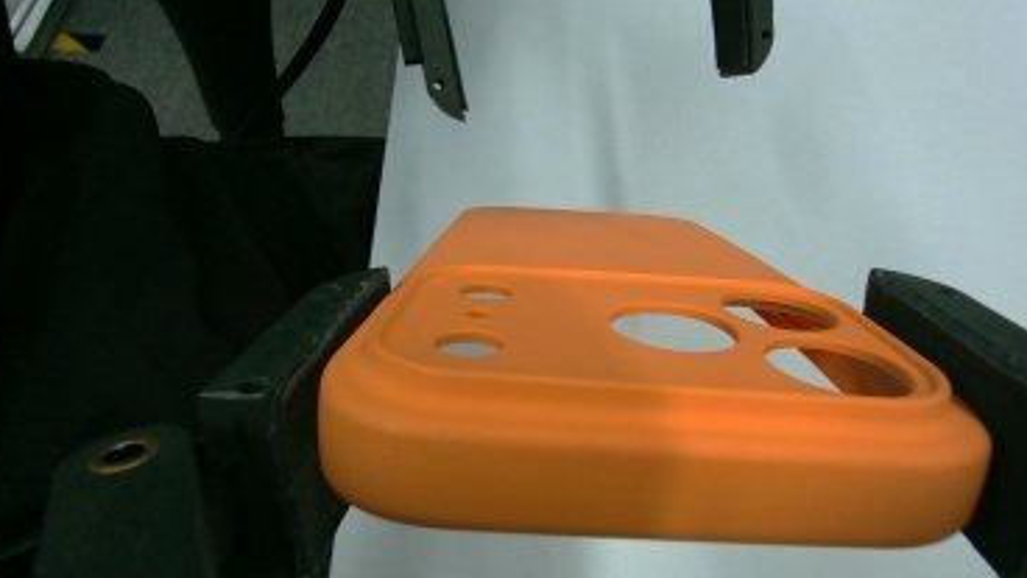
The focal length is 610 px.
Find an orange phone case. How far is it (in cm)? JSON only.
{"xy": [517, 423], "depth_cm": 5.6}
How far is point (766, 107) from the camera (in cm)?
34.0
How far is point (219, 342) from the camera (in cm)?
27.6
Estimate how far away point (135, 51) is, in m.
1.11
